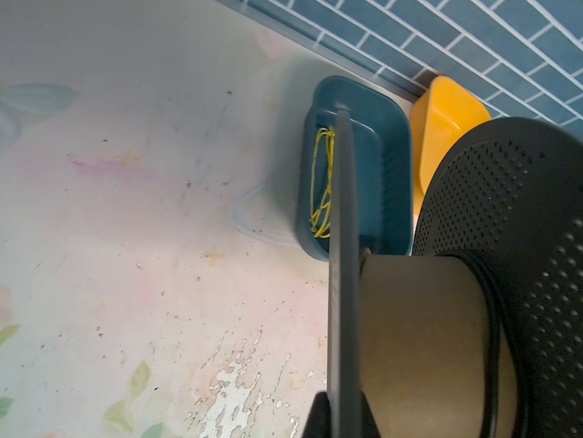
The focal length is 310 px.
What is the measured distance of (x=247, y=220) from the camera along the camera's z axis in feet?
1.329

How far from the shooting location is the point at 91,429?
31.3 cm

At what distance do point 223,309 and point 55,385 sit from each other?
0.155 meters

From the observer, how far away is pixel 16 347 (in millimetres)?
311

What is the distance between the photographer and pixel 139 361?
1.106ft

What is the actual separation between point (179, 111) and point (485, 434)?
41.9 centimetres

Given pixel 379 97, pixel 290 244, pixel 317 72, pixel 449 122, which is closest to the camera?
pixel 290 244

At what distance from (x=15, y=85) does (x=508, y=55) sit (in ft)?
2.157

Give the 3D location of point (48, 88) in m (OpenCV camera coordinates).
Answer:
(-0.248, -0.128, 0.368)

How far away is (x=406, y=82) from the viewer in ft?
1.883

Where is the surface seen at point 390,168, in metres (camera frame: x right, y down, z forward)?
(0.159, -0.073, 0.473)

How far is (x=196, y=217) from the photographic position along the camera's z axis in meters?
0.386

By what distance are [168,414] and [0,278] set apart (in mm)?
193

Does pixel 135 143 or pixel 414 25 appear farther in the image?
pixel 414 25

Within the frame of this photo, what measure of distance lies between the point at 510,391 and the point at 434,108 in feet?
1.887

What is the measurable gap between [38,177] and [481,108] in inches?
25.70

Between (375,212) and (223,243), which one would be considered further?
(375,212)

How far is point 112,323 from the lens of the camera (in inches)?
13.28

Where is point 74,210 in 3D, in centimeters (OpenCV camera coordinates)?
(-21.5, -0.8, 34.9)

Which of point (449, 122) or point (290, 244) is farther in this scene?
point (449, 122)

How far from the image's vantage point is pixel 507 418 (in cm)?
8.6

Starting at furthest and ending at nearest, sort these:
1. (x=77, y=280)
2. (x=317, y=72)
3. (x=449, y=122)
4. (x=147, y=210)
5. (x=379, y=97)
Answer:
(x=449, y=122) > (x=317, y=72) > (x=379, y=97) > (x=147, y=210) > (x=77, y=280)

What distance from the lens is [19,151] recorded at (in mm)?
346
